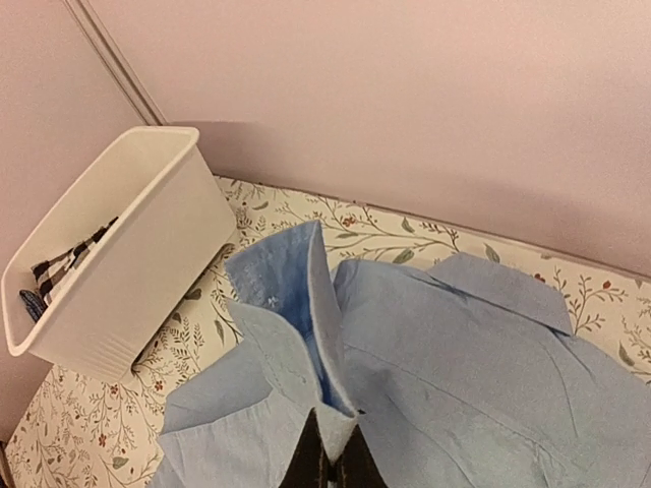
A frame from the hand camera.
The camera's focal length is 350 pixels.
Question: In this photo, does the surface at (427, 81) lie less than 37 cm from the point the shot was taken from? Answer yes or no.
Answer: Yes.

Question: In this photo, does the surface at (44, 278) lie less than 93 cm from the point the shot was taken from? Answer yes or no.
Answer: Yes.

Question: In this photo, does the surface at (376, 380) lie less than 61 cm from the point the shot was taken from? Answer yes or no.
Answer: Yes.

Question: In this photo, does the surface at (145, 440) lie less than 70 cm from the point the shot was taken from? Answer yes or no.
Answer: Yes.

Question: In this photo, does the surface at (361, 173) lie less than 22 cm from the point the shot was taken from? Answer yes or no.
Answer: No.

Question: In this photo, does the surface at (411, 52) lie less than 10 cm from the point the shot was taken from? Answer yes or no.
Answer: No.

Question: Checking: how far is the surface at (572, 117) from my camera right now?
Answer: About 21.3 cm.

